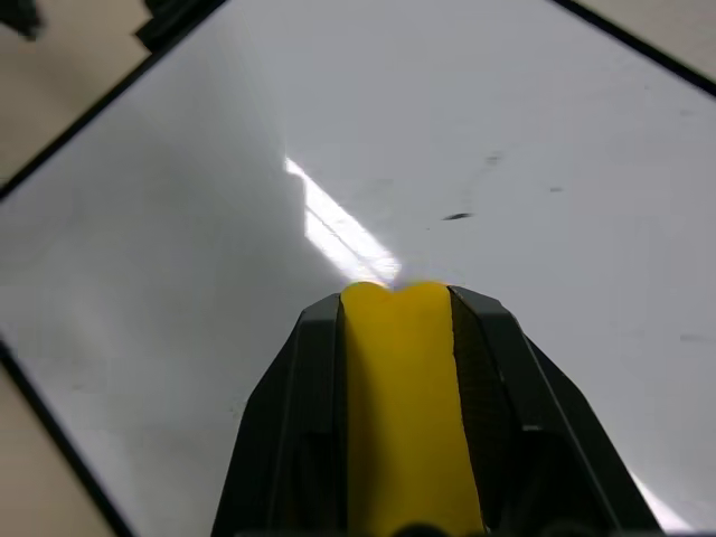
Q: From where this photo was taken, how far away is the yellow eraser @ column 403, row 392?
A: As far as I can tell, the yellow eraser @ column 403, row 392 is 8.6 centimeters from the camera.
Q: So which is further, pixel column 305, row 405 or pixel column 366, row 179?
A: Of pixel column 305, row 405 and pixel column 366, row 179, the more remote from the camera is pixel column 366, row 179.
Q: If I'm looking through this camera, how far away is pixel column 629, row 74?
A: Pixel column 629, row 74 sits 12.8 centimeters from the camera.
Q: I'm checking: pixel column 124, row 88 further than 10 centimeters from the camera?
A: yes
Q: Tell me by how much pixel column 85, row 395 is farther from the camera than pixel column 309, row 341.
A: The distance from the camera to pixel column 85, row 395 exceeds that to pixel column 309, row 341 by 3.5 centimeters.
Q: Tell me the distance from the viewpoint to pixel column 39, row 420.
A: In this image, the depth of pixel column 39, row 420 is roughly 11.0 centimeters.
